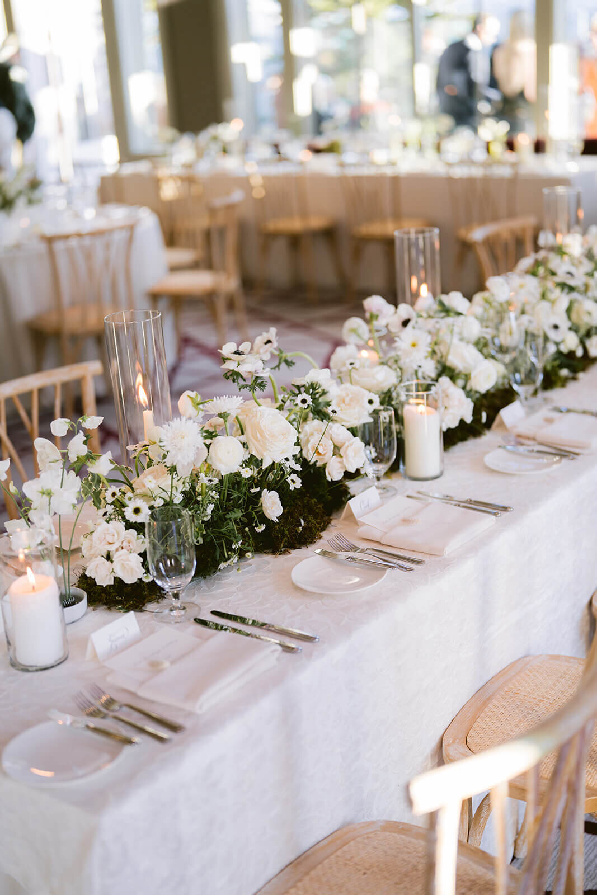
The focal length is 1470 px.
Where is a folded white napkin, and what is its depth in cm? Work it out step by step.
Pixel: (189, 667)
Endpoints: (109, 676), (276, 660)
Apparent size = √((276 - 109)² + (676 - 660)²) = 168 px
Physical size ≈ 22.6 cm
Distance = focal length × physical size / apparent size = 1470 × 22.6 / 168 = 197.8 cm
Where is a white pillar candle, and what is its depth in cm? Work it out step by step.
Pixel: (36, 620)
Endpoints: (29, 569), (40, 666)
Apparent size = √((40 - 29)² + (666 - 569)²) = 98 px
Physical size ≈ 13.3 cm
Distance = focal length × physical size / apparent size = 1470 × 13.3 / 98 = 199.5 cm
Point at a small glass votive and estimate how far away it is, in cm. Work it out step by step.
Pixel: (422, 432)
Endpoints: (419, 380), (423, 481)
Apparent size = √((423 - 419)² + (481 - 380)²) = 101 px
Physical size ≈ 17.8 cm
Distance = focal length × physical size / apparent size = 1470 × 17.8 / 101 = 259.1 cm
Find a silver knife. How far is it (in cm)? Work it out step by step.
Pixel: (268, 626)
Endpoints: (211, 611), (318, 639)
Apparent size = √((318 - 211)² + (639 - 611)²) = 111 px
Physical size ≈ 15.5 cm
Distance = focal length × physical size / apparent size = 1470 × 15.5 / 111 = 205.3 cm
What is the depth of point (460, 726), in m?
2.26
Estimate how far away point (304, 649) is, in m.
2.03
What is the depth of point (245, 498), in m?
2.33
